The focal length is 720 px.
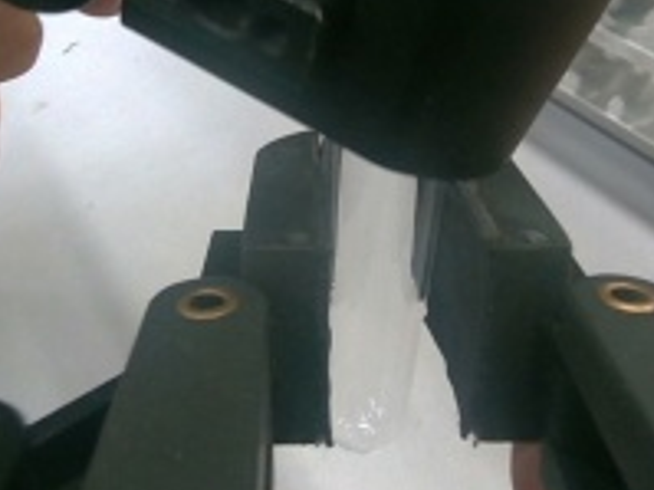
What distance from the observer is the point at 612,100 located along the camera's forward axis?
0.236 m

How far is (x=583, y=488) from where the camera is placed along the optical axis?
72mm

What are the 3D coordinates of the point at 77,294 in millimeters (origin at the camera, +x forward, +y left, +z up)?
(229, 80, -15)

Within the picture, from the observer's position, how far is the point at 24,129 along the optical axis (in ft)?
0.935

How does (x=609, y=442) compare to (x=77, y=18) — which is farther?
(x=77, y=18)

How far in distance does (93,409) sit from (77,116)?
24.0cm

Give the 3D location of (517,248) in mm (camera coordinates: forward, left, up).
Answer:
(75, -20, 0)

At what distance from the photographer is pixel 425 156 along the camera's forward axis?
66 millimetres

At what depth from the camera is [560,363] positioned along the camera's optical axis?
7.9 centimetres

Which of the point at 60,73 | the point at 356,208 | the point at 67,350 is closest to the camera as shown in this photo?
the point at 356,208

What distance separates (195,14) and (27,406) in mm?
172

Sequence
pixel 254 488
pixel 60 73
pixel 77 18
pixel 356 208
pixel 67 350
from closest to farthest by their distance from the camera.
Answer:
pixel 254 488 < pixel 356 208 < pixel 67 350 < pixel 60 73 < pixel 77 18

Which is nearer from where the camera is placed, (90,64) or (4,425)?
(4,425)

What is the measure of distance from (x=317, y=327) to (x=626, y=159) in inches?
7.71

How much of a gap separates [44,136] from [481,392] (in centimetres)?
24.5

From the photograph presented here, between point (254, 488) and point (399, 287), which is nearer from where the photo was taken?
point (254, 488)

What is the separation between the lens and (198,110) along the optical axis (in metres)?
0.281

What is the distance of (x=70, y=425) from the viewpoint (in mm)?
67

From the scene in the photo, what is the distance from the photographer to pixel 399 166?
0.222 ft

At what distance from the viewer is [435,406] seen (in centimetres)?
19.3

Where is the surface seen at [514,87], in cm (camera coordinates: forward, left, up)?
(6.1, -1.6, 1.4)

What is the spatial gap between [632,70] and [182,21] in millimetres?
197
